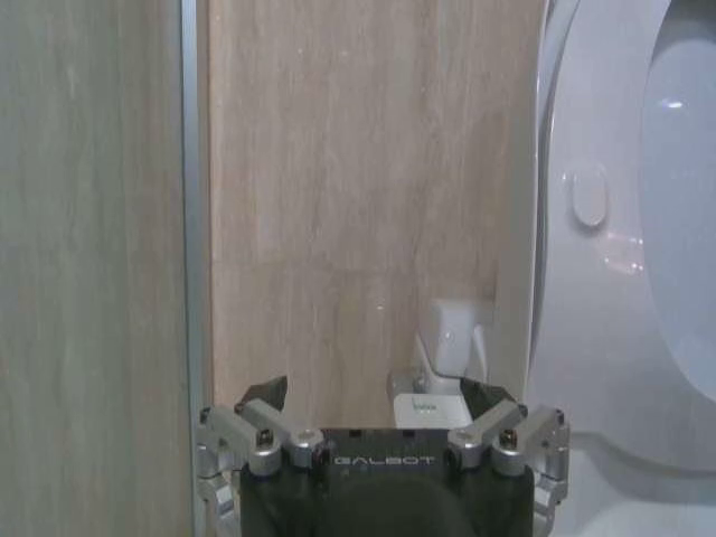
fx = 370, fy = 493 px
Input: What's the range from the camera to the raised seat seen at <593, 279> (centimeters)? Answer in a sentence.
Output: Seen from the camera, the raised seat seen at <593, 279> lies at a depth of 29.9 cm.
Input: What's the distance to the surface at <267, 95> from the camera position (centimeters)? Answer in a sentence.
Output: The surface at <267, 95> lies at roughly 60.0 cm from the camera.
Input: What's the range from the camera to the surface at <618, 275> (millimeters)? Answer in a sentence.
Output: The distance from the camera to the surface at <618, 275> is 300 mm.
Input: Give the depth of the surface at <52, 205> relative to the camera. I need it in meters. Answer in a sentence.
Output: From the viewpoint of this photo, the surface at <52, 205> is 0.602 m away.
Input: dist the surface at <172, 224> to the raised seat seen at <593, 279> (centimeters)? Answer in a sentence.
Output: In the real scene, the surface at <172, 224> and the raised seat seen at <593, 279> are separated by 58.6 cm, point to point.
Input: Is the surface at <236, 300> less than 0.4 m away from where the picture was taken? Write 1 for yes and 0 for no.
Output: 0
